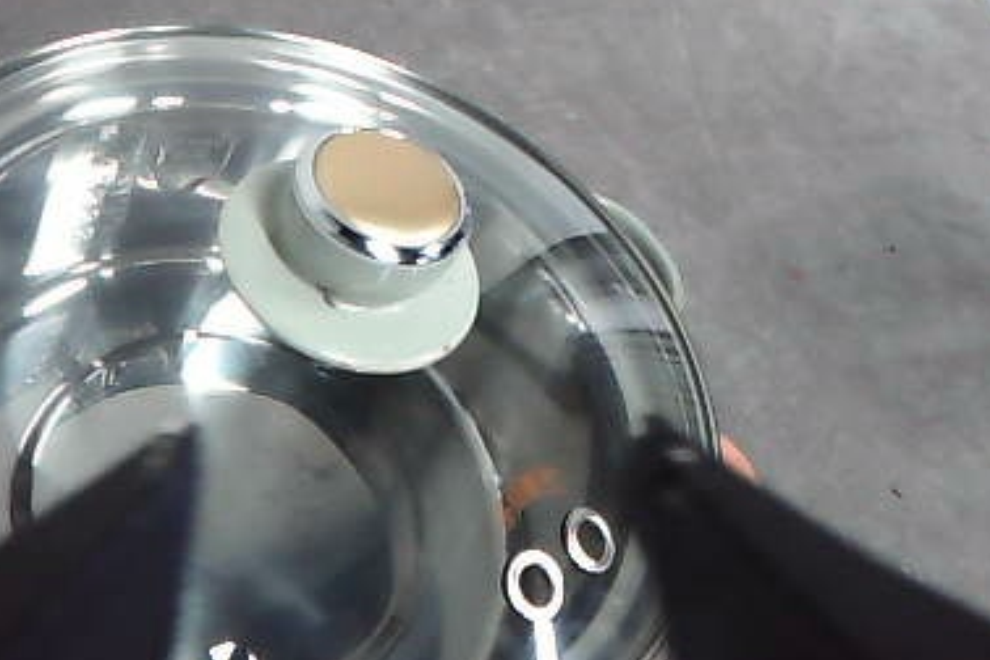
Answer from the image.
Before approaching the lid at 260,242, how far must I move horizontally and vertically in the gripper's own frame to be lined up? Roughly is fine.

Left 4 centimetres, down 4 centimetres

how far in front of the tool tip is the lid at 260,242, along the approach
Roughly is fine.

Roughly 16 centimetres

